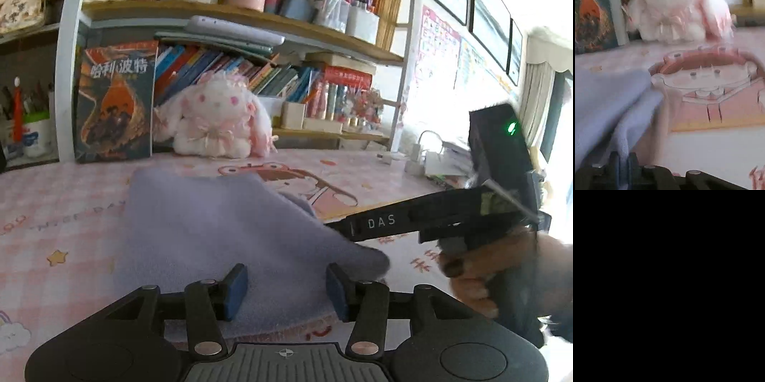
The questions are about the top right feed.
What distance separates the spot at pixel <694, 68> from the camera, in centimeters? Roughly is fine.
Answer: Around 33 centimeters.
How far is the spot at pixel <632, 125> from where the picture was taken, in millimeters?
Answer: Around 155 millimeters.
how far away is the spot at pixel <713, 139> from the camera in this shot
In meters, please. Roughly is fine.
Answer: Around 0.20 meters.
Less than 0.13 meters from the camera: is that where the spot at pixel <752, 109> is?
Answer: No.
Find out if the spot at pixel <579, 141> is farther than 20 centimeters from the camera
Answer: No.
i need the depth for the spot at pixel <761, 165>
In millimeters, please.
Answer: Around 162 millimeters.
